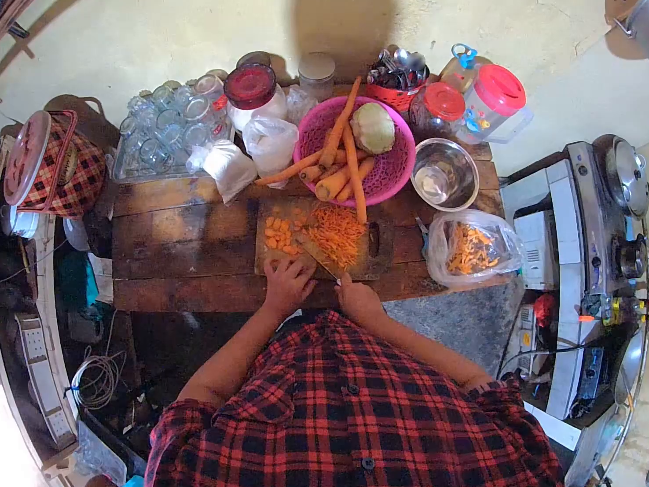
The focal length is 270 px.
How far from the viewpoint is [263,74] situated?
448 mm

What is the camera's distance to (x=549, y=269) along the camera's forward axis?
3.835 ft

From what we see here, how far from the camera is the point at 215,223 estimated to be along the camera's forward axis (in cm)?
60.6

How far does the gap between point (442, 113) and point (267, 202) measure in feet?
1.499

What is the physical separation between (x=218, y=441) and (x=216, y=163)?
46.2cm

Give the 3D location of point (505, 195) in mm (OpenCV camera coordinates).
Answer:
(1169, -312, 1462)

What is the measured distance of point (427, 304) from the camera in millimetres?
1402

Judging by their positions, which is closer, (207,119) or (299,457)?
(299,457)

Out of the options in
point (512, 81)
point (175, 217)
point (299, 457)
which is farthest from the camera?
point (175, 217)

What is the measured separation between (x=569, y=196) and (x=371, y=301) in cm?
119.3

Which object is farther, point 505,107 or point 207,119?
point 207,119

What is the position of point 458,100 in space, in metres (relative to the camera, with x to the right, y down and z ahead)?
(0.312, -0.336, 0.517)

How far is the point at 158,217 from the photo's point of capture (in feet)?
2.024

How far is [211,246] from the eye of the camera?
598 mm

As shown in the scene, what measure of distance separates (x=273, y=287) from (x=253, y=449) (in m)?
0.357

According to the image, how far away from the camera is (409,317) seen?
1.380 metres

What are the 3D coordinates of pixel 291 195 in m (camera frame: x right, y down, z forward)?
(-0.076, -0.109, 0.605)

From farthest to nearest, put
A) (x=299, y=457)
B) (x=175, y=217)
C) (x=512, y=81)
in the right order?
1. (x=175, y=217)
2. (x=512, y=81)
3. (x=299, y=457)

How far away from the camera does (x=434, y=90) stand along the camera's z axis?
20.09 inches

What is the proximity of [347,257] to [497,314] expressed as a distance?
56.24 inches

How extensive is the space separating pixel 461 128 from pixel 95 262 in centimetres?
179.9

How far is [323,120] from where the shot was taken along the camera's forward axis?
1.959 feet

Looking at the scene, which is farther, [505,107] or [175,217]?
[175,217]
